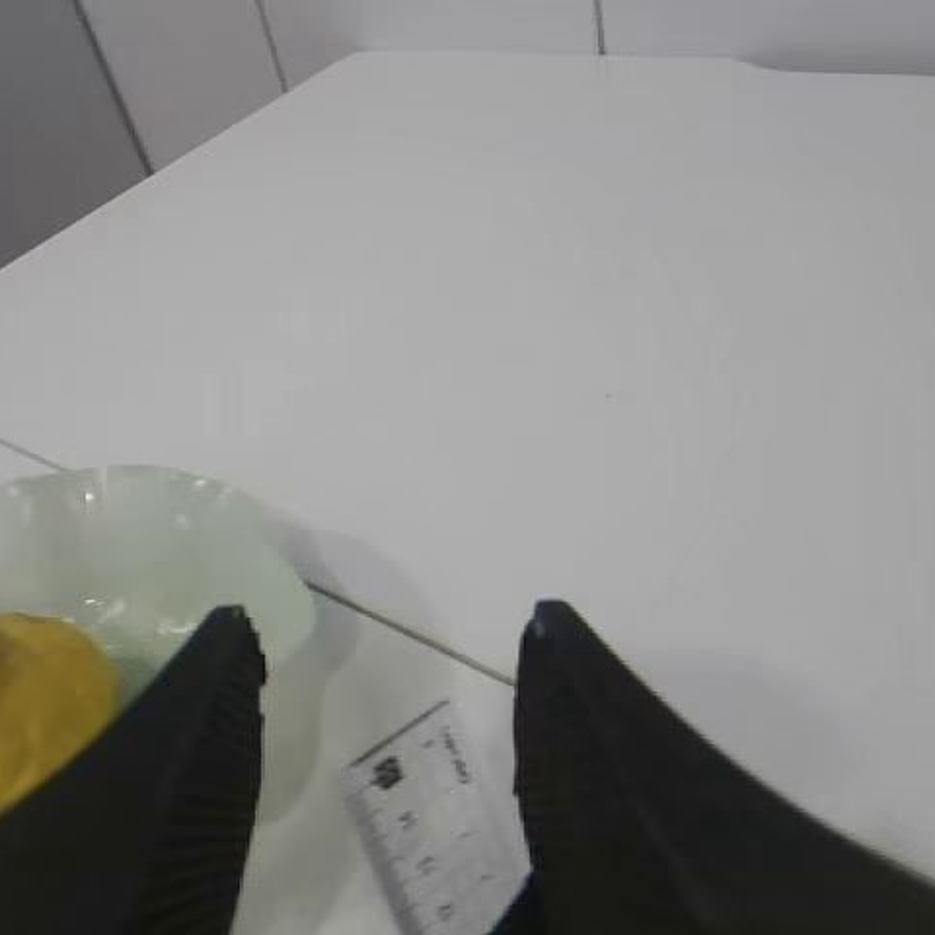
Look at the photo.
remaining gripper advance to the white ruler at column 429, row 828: 4 cm
